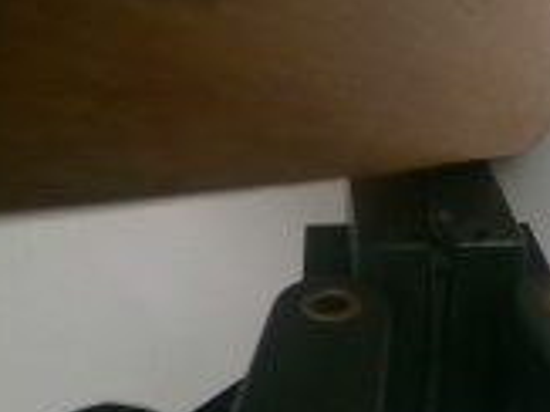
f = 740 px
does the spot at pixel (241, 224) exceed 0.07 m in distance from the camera yep
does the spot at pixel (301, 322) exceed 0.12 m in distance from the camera nope
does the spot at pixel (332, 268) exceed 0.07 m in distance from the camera yep
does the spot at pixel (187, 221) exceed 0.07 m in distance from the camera yep
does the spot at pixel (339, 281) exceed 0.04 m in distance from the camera yep
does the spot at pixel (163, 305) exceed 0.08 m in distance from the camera yep
